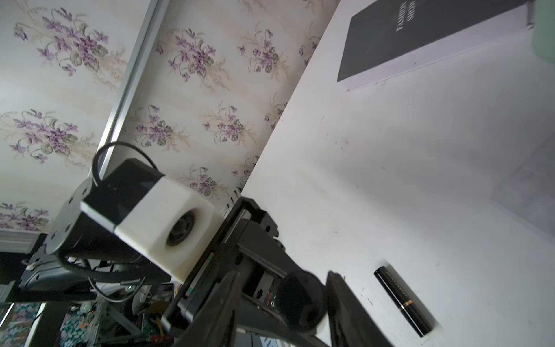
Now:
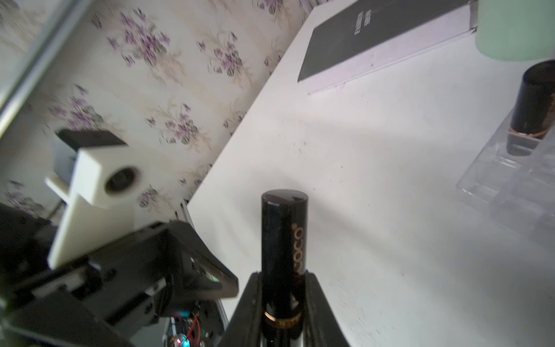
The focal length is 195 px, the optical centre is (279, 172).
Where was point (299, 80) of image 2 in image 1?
[339, 80]
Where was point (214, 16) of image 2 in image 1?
[251, 17]
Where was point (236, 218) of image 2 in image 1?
[287, 208]
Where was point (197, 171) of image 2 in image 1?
[245, 163]
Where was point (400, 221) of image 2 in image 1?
[439, 220]
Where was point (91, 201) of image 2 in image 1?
moved
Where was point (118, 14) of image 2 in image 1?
[174, 38]
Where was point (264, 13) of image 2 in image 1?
[297, 1]
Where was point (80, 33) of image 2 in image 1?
[149, 62]
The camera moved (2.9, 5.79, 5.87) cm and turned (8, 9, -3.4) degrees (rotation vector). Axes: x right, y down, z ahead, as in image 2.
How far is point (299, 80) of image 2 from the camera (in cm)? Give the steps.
In image 1: (339, 80)
Lens distortion: small, but non-square pixels can throw off triangulation
Estimated depth: about 40.7 cm
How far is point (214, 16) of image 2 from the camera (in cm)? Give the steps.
In image 1: (251, 17)
Lens distortion: small, but non-square pixels can throw off triangulation
Estimated depth: about 52.3 cm
